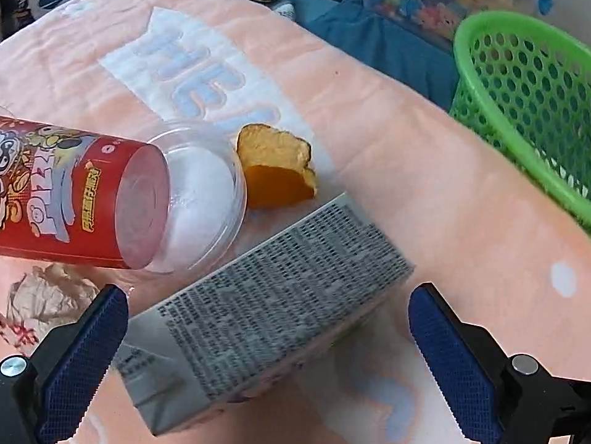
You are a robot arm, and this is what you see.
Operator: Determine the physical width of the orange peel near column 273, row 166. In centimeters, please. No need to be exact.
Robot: About 4 centimetres
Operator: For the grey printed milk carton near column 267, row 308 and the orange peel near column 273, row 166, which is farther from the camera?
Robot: The orange peel
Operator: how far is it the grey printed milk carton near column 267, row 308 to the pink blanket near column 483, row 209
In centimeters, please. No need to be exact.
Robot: About 15 centimetres
